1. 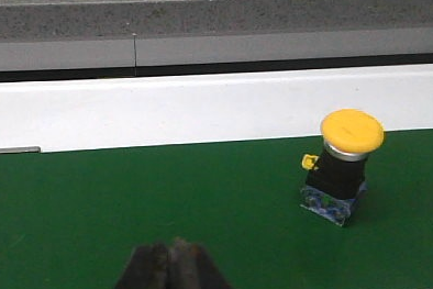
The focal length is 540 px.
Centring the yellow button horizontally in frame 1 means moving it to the left.
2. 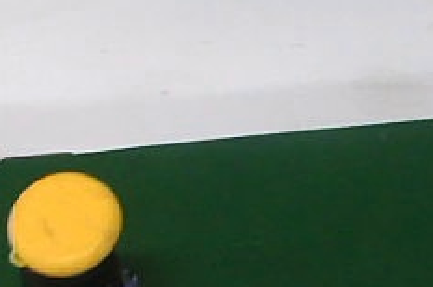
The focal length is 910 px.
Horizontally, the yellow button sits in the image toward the left.
